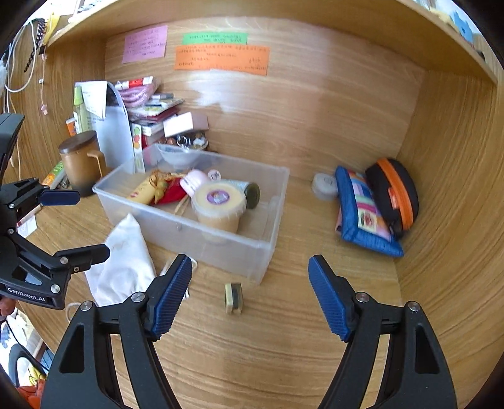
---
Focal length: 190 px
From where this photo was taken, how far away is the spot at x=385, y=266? roughly 268 mm
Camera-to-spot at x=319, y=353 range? roughly 164 mm
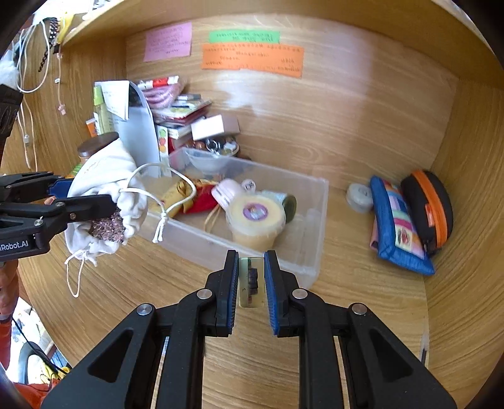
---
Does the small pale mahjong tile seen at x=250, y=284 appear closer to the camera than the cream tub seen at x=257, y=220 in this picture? yep
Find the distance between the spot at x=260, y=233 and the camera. roughly 205 mm
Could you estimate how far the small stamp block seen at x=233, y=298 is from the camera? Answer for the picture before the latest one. roughly 180 mm
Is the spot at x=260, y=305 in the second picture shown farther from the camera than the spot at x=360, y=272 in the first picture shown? nope
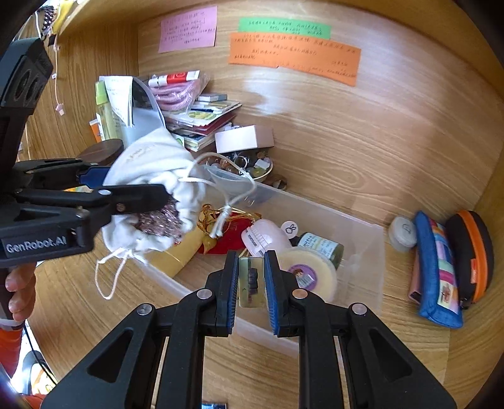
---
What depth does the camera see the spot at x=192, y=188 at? roughly 124 mm
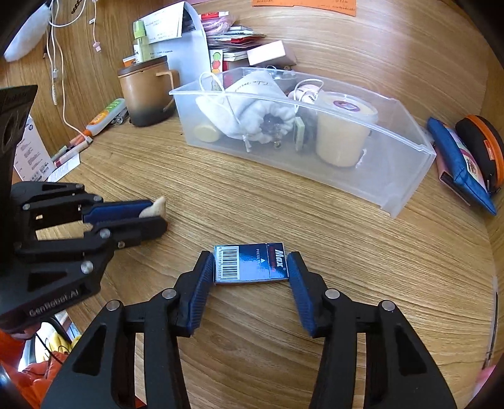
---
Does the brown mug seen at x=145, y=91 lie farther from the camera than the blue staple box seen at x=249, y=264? yep
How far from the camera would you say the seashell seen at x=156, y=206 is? roughly 135 mm
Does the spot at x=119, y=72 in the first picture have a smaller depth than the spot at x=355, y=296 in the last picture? nope
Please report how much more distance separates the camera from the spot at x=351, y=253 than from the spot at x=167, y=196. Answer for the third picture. roughly 117 mm
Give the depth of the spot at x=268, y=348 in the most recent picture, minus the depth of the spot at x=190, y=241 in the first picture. -124 mm
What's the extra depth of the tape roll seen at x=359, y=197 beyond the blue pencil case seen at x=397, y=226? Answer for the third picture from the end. roughly 112 mm
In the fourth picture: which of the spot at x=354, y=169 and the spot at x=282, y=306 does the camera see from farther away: the spot at x=354, y=169
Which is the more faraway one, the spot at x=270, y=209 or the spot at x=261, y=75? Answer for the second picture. the spot at x=261, y=75
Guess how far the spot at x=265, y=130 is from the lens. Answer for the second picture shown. roughly 383 mm
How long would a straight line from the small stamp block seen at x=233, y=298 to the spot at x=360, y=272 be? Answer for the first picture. roughly 206 mm
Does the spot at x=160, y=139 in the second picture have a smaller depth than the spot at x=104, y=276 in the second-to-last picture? nope
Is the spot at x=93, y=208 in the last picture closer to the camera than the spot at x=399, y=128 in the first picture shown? yep
